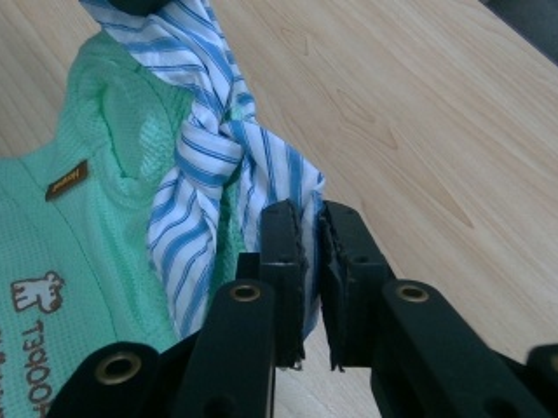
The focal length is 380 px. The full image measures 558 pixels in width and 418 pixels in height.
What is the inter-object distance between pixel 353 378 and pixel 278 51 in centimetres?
22.6

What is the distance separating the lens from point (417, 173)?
0.25 m

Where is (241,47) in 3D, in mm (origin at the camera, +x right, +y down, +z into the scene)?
(-28, -119, 277)

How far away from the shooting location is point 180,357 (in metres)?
0.06

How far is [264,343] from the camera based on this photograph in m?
0.06

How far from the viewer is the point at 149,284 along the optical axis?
0.18 meters

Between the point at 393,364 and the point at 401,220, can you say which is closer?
the point at 393,364

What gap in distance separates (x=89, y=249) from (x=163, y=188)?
114 millimetres

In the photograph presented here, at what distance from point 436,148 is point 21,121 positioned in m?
0.27

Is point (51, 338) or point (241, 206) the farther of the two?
point (51, 338)

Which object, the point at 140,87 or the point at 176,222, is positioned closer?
the point at 176,222

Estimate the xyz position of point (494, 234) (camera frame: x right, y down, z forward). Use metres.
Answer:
(0.138, 0.016, 0.244)

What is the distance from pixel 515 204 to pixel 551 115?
0.318 feet

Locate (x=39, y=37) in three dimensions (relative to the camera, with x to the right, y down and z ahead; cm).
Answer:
(-16.3, -11.7, 25.4)

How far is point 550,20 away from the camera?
119.7 cm

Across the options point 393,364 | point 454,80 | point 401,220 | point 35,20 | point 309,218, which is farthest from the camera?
point 454,80

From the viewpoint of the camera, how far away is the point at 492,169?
10.43 inches

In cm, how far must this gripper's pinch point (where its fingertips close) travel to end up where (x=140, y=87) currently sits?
7.5

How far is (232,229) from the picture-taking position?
3.99 inches

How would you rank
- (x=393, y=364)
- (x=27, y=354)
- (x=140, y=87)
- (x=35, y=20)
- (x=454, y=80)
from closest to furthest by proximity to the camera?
1. (x=393, y=364)
2. (x=140, y=87)
3. (x=27, y=354)
4. (x=35, y=20)
5. (x=454, y=80)

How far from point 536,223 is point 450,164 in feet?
0.22

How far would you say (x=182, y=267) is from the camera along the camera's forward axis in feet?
0.31

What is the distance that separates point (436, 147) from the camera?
266 mm

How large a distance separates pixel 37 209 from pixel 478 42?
0.35m

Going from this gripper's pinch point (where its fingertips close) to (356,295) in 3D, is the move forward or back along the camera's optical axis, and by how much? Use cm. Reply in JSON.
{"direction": "back", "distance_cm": 3.9}

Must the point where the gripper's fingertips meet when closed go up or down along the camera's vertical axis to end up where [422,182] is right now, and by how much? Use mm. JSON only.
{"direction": "up", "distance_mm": 24}

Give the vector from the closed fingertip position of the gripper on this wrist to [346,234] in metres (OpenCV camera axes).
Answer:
(0.007, -0.001, -0.029)
